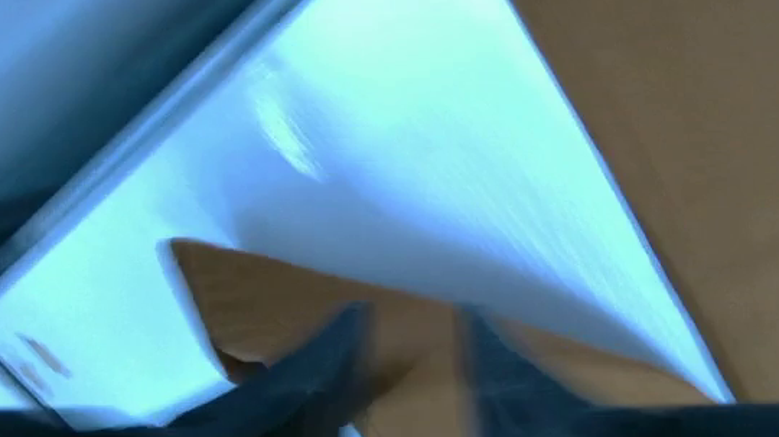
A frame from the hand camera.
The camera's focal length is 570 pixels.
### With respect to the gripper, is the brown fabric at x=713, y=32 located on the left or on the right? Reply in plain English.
My answer: right.

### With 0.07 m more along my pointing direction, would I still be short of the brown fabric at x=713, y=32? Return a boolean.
True

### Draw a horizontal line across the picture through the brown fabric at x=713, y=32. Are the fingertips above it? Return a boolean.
False.

